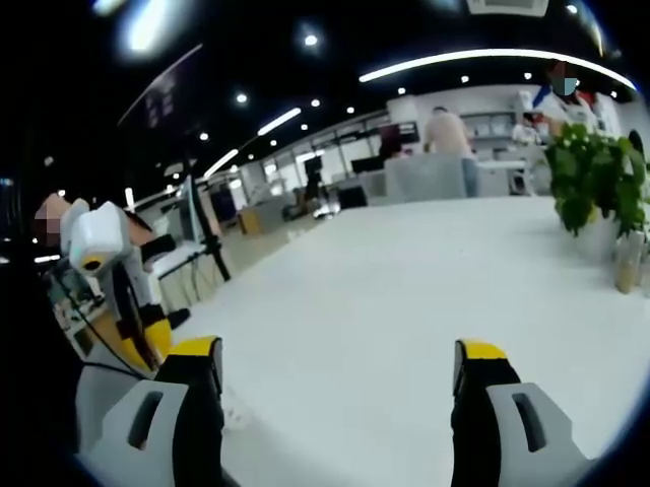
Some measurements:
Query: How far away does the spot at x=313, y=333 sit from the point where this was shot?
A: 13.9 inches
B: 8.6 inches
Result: A
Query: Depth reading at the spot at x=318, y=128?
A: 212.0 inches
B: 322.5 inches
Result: A
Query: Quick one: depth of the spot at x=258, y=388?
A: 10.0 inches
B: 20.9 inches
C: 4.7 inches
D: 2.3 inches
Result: A
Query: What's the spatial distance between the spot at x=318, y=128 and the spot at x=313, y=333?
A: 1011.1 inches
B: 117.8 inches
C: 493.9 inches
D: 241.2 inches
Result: D
